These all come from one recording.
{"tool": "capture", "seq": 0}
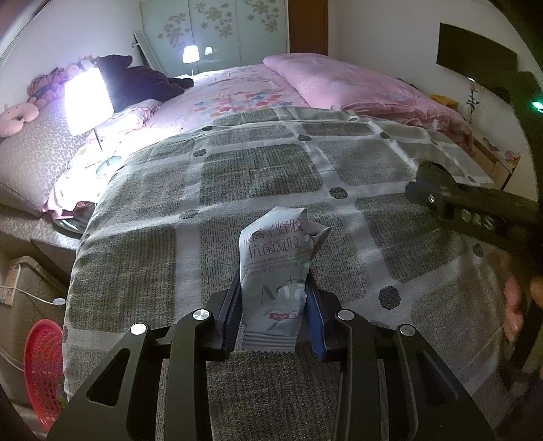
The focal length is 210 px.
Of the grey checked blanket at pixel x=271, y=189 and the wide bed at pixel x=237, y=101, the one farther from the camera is the wide bed.
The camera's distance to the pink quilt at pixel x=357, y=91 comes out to fifty-three centimetres.
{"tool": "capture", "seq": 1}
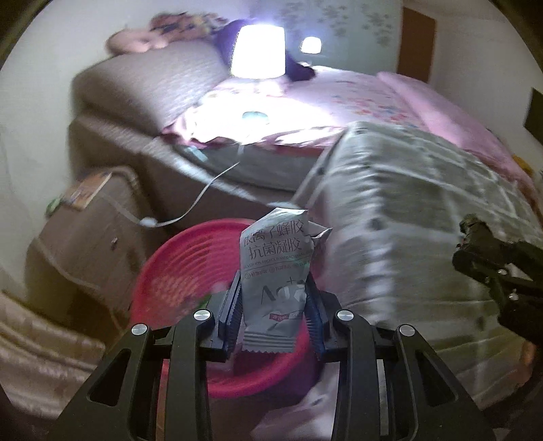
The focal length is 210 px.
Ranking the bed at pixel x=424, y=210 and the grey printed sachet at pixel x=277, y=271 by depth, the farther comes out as the bed.
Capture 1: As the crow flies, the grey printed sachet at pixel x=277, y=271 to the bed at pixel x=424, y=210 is twenty centimetres.
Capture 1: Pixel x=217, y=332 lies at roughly seven centimetres from the camera.
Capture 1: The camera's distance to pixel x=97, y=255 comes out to fifty-one centimetres.
